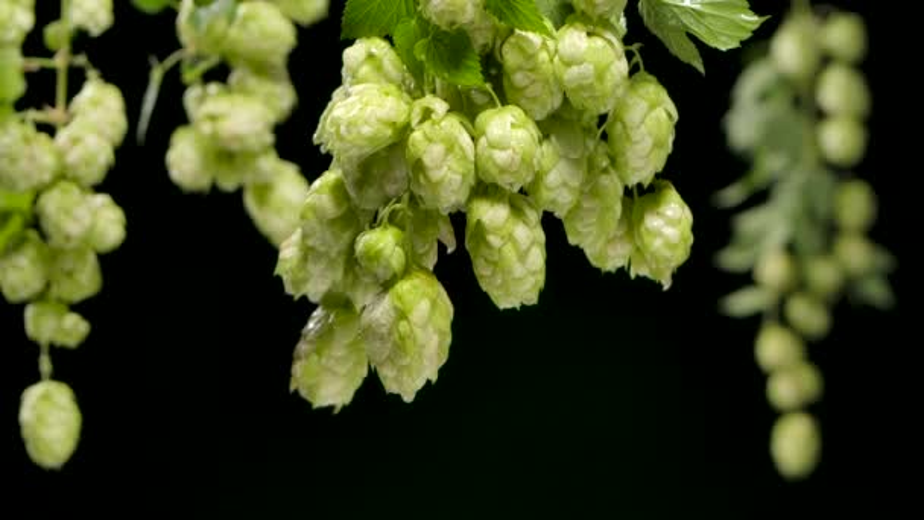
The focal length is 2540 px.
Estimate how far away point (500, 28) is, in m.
0.783
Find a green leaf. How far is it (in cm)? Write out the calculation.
Location: (452, 58)
Endpoints: (421, 40), (484, 79)
Apparent span = √((484 − 421)² + (79 − 40)²) = 74 px
True span ≈ 2.2 cm
Depth = focal length × true span ÷ apparent span = 2540 × 2.2 ÷ 74 = 75.5 cm
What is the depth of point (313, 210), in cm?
79.7
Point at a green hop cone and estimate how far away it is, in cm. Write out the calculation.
Location: (409, 333)
Endpoints: (398, 394), (420, 271)
Apparent span = √((420 − 398)² + (394 − 271)²) = 125 px
True span ≈ 3.9 cm
Depth = focal length × true span ÷ apparent span = 2540 × 3.9 ÷ 125 = 79.2 cm
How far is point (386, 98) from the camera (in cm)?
76.3
